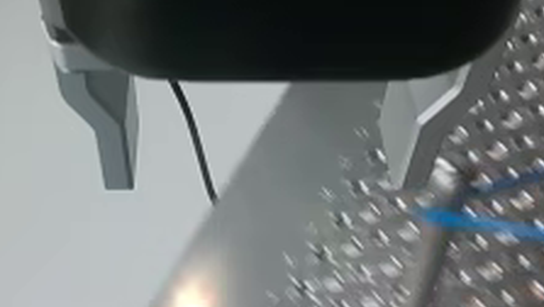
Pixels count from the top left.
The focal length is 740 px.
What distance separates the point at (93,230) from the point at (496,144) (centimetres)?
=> Approximately 84.2 cm.
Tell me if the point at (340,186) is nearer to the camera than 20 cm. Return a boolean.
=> False
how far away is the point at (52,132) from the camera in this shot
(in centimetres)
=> Approximately 121.3 cm.
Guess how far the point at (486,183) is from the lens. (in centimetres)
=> Approximately 38.0 cm.
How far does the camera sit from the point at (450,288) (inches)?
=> Approximately 14.0 in.
